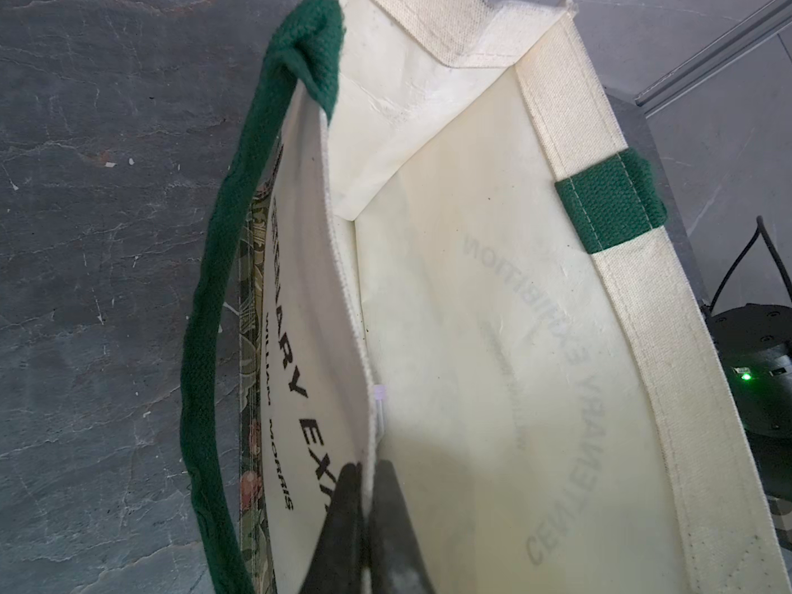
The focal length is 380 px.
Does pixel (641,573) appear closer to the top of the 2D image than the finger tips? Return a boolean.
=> False.
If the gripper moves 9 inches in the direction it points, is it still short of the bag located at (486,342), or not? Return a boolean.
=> False
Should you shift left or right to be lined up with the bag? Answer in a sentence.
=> Relative to the gripper, the bag is on the right.
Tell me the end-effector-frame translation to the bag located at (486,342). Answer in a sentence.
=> Move the gripper 3.0 inches to the right, 2.2 inches down and 5.3 inches forward.
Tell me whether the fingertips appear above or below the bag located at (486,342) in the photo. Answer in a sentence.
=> In the photo, the fingertips are below the bag located at (486,342).
